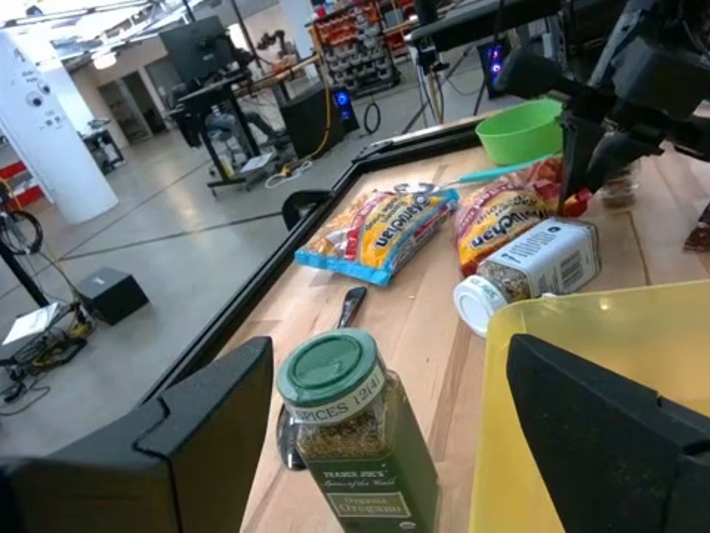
Operator: Find the depth of the packet seen at column 374, row 236. Round it.
Robot: 46 cm.
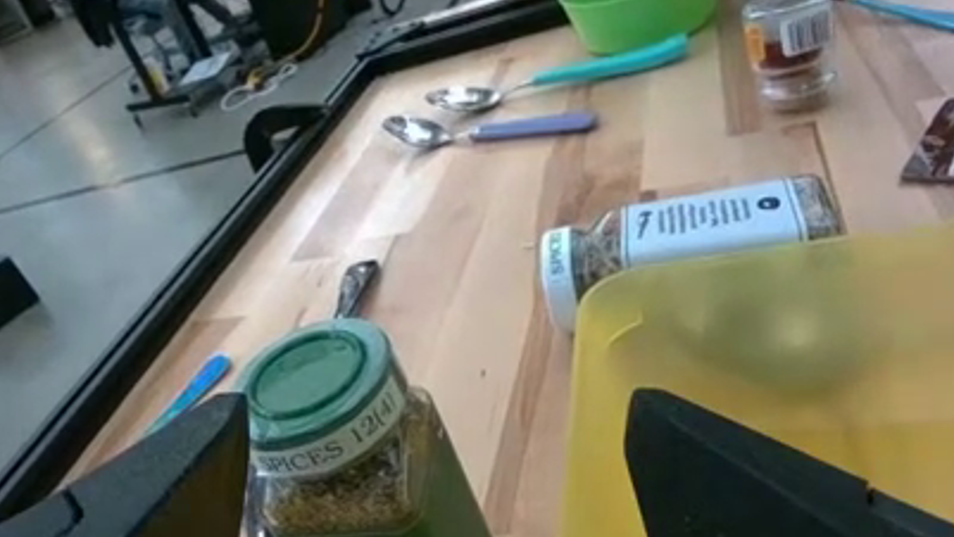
Operator: Find the depth of the spice jar seen at column 767, row 212. Round it.
Robot: 28 cm.
